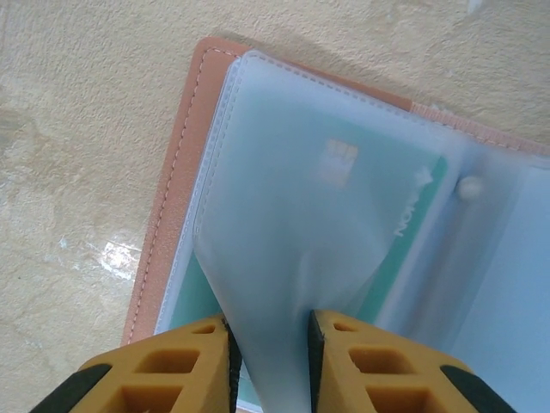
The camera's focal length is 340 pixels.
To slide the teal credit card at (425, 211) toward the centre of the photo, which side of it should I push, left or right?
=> right
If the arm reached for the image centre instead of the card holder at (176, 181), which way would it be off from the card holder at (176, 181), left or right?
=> right
